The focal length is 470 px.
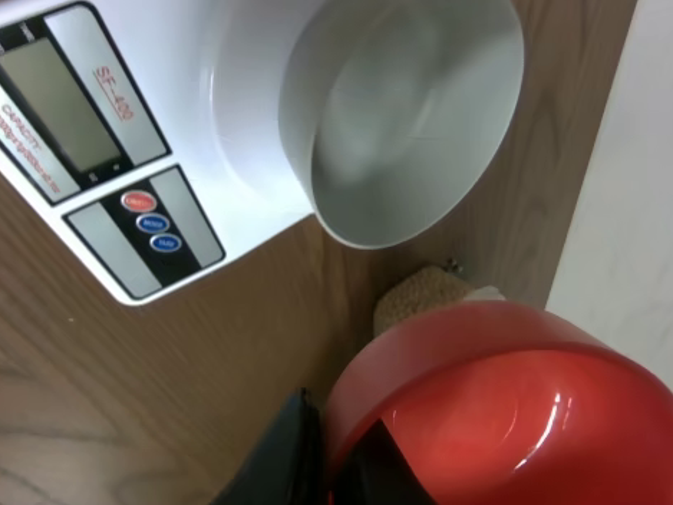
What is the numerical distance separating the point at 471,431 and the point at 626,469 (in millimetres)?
29

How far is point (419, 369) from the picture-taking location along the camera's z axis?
2.75 inches

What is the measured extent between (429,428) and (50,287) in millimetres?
213

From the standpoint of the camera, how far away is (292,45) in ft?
0.61

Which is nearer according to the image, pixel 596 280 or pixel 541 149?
pixel 541 149

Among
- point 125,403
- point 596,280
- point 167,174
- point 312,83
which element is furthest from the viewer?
point 596,280

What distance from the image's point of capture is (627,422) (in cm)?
8.3

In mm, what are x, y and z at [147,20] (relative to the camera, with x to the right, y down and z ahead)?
(-70, -85, 170)

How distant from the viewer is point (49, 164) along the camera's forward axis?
184 mm

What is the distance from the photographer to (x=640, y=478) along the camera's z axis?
3.32 inches

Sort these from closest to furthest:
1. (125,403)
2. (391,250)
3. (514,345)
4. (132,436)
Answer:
(514,345) < (125,403) < (132,436) < (391,250)

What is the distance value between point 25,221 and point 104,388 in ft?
0.44

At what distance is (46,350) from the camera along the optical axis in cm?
25.3

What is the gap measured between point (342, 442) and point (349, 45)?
0.432ft

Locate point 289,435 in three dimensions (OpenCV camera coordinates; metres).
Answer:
(-0.007, 0.029, 0.073)

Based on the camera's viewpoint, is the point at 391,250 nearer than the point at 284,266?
No

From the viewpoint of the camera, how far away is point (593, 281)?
62.1 cm

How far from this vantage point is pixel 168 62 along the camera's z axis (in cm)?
18.2

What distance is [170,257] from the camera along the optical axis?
0.798ft

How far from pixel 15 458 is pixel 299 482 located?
12.22 inches

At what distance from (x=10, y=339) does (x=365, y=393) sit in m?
0.24

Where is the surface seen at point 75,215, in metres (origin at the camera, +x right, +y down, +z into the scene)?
(-0.116, -0.016, 0.204)

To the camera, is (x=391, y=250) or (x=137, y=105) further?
(x=391, y=250)
